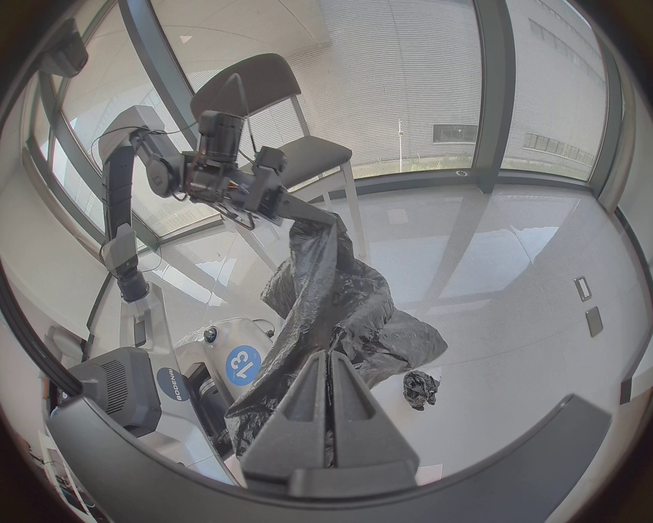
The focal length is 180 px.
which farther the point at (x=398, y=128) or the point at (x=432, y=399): the point at (x=398, y=128)
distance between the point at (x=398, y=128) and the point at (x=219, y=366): 1.20 m
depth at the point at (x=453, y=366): 0.41 m
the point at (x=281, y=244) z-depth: 0.92 m
